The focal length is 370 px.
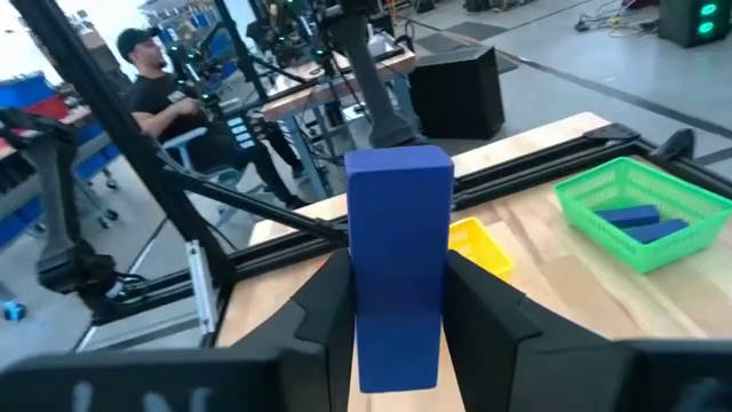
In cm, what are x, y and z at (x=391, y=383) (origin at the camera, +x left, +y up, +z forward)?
(-0.8, -5.3, 10.8)

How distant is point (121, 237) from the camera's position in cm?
333.7

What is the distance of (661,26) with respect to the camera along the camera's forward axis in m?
3.097

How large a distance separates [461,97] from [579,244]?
2212 mm

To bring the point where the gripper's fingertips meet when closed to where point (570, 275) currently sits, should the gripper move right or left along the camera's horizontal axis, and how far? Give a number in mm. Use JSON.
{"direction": "right", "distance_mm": 238}

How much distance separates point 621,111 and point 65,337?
3798 millimetres

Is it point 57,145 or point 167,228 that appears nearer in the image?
point 57,145

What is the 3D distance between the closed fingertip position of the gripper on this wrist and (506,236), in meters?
0.472

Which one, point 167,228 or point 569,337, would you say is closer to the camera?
point 569,337

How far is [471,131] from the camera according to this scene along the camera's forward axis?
2619mm

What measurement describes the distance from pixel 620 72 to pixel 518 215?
308.2 cm

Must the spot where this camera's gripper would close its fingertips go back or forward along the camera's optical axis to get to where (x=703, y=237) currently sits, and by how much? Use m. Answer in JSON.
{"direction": "forward", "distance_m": 0.288}

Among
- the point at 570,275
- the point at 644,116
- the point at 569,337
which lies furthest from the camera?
the point at 644,116

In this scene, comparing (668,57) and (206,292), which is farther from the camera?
(668,57)

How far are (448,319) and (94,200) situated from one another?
173.91 inches

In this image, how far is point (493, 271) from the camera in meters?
0.421

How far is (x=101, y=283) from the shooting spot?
0.668 metres

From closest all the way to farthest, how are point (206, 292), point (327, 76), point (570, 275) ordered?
point (570, 275) → point (206, 292) → point (327, 76)

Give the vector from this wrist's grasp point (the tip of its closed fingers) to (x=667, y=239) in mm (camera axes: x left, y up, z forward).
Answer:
(-304, -19, 272)

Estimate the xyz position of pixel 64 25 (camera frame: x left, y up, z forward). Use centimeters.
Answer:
(37.6, 22.2, 45.9)

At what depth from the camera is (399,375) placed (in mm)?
106

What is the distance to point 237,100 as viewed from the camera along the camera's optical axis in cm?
197.9

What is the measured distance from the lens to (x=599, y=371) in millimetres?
41

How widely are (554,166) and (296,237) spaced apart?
0.461 metres

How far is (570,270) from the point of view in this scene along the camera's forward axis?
0.451 meters

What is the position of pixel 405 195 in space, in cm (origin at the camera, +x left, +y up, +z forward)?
(-0.9, 0.2, 8.5)

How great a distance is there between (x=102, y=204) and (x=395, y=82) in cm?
349.4
